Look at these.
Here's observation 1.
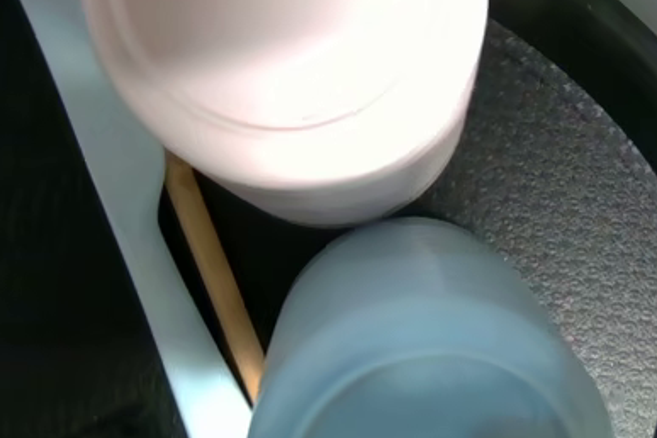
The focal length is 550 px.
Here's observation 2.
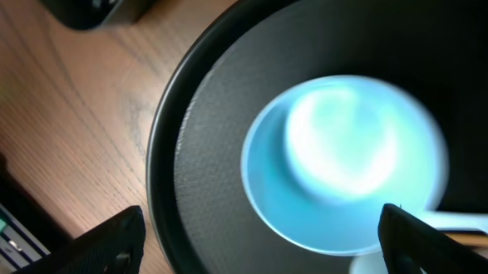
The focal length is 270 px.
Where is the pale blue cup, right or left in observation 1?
right
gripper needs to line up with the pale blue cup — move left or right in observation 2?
right
